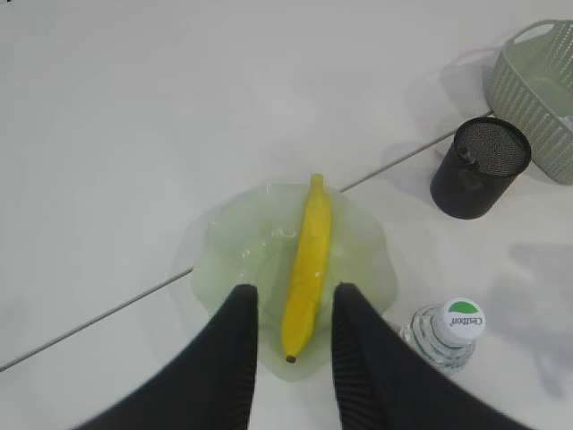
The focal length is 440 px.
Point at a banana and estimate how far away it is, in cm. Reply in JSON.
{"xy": [304, 265], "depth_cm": 49.7}
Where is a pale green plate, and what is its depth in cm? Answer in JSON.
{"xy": [358, 232], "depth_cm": 51.6}
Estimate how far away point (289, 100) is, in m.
0.66
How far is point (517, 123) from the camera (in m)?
0.59
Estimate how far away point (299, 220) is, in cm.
52.9
